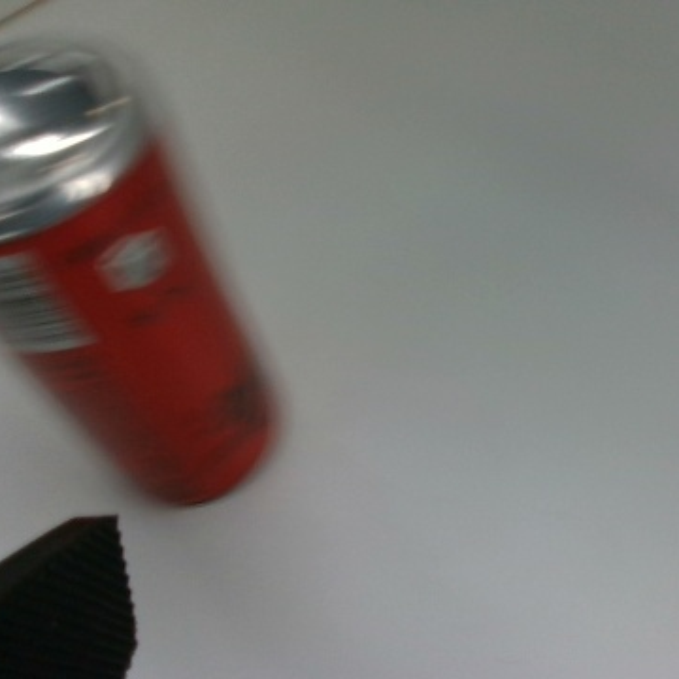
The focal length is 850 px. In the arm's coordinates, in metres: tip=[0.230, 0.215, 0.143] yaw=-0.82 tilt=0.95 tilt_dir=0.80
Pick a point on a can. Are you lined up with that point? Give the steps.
Can: pixel (121, 304)
Going straight down, the gripper lands: below the image
Error right in the image ≈ -0.091 m
Error up in the image ≈ 0.084 m
Image right, in the arm's axes = (cos(yaw), sin(yaw)) = (cos(-0.82), sin(-0.82)) = (0.682, -0.731)
Image up, in the arm's axes = (-sin(yaw), cos(yaw)) = (0.731, 0.682)
Move = error right × image right + error up × image up = -0.091 × (0.682, -0.731) + 0.084 × (0.731, 0.682) = (-0.001, 0.124) m
New position = tip + move = (0.230, 0.215) + (-0.001, 0.124) = (0.229, 0.339) m
Distance to move = √((-0.001)² + 0.124²) = 0.124 m
Lined up (within 0.02 m)? 0.124 ≥ 0.02, so no
